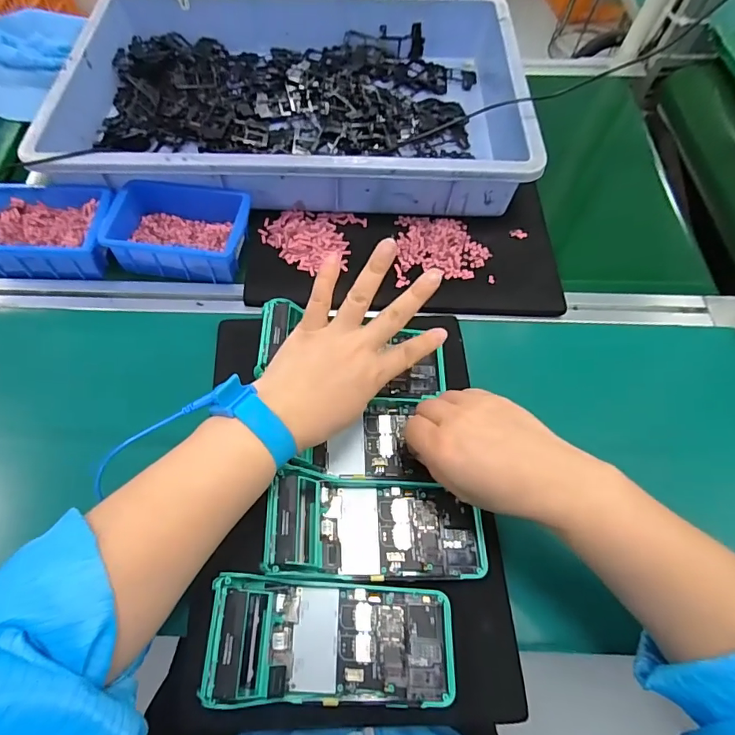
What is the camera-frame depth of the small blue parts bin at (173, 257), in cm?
51.9
